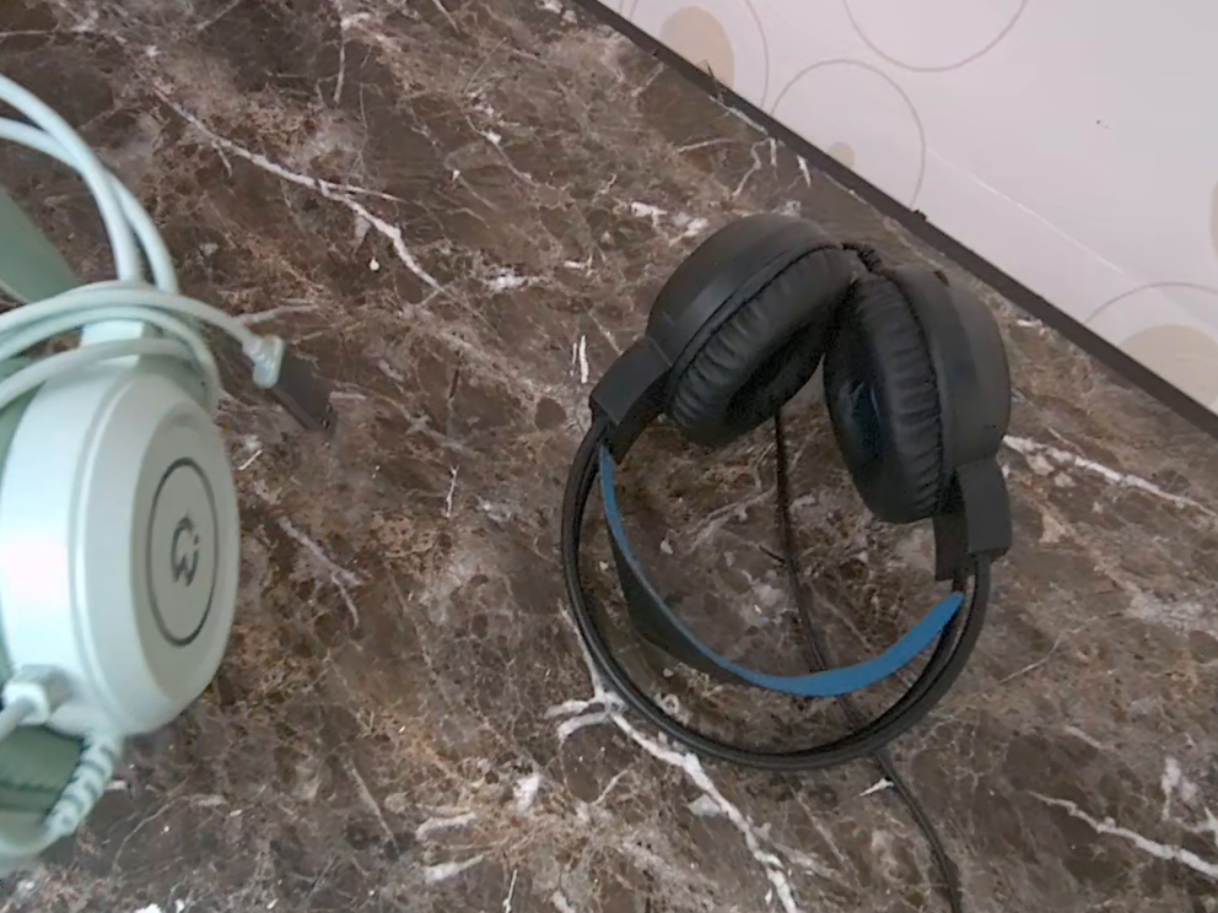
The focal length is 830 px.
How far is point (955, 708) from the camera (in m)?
0.37
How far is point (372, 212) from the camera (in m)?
0.44
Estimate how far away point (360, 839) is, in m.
0.33
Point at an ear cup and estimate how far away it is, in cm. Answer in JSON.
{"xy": [879, 354], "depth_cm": 33.1}
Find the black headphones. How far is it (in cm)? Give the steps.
Location: (781, 297)
Edges: (590, 431), (989, 569)
Apparent size = √((989 - 590)² + (569 - 431)²) = 422 px
Actual size ≈ 17.3 cm
Distance = focal length × actual size / apparent size = 830 × 17.3 / 422 = 34.0 cm
